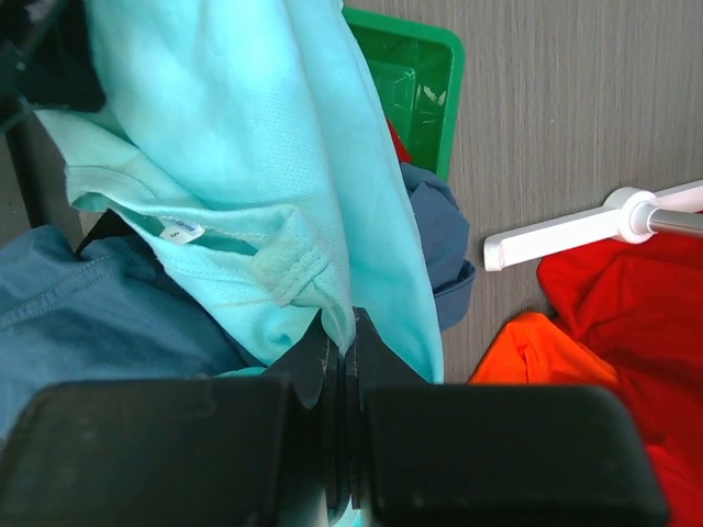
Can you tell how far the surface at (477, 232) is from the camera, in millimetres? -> It's about 430 millimetres away.
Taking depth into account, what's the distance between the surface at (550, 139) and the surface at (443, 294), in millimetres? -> About 245 millimetres.
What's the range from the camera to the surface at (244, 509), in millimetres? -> 30 millimetres, roughly.
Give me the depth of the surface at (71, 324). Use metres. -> The surface at (71, 324) sits about 0.223 metres away.
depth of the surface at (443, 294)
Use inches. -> The depth is 11.5 inches.
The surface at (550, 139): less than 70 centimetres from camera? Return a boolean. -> True
